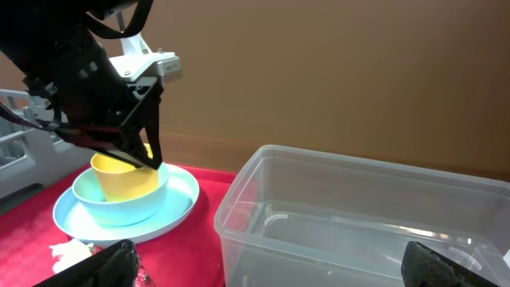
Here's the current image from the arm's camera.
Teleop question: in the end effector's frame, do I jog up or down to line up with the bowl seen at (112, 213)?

Down.

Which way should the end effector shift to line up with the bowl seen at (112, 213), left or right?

Left.

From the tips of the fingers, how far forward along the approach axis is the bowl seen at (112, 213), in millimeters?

192 millimeters.

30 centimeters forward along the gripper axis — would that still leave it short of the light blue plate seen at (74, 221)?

No.

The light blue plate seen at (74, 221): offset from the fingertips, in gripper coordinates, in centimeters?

25.0 centimeters to the left, 15.4 centimeters down, 20.6 centimeters forward.

